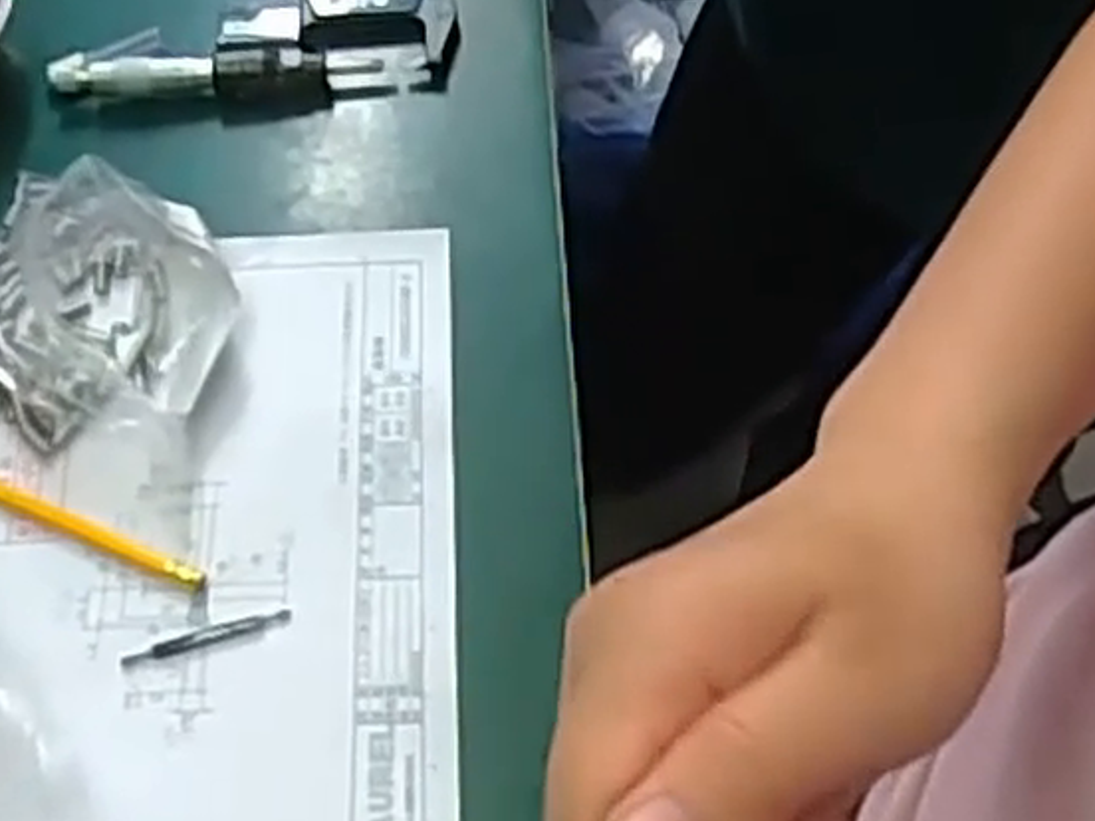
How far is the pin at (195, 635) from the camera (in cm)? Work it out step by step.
Edge pixels: (119, 660), (291, 613)
Physical size ≈ 6.5 cm
Size in pixels = √((291 − 119)² + (660 − 613)²) = 178 px
Focal length ≈ 1460 px
Distance from the camera = focal length × physical size ÷ size in pixels = 1460 × 6.5 ÷ 178 = 53.3 cm
